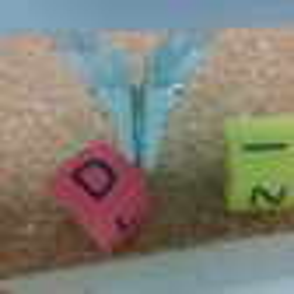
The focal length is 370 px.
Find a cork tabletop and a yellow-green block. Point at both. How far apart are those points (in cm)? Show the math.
Cork tabletop: pixel (54, 106), depth ≈ 24.4 cm
Yellow-green block: pixel (260, 166), depth ≈ 17.0 cm
Difference in the image plane ≈ 12.0 cm
Depth difference = 24.4 - 17.0 = 7.4 cm
Total distance = sqrt(difference in the image plane^2 + depth difference^2) = sqrt(12.0^2 + 7.4^2) = 14.1 cm
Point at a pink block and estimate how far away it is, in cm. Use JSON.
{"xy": [106, 194], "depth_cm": 16.2}
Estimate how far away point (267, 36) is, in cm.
26.5
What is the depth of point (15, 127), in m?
0.237
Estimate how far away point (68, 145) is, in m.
0.227
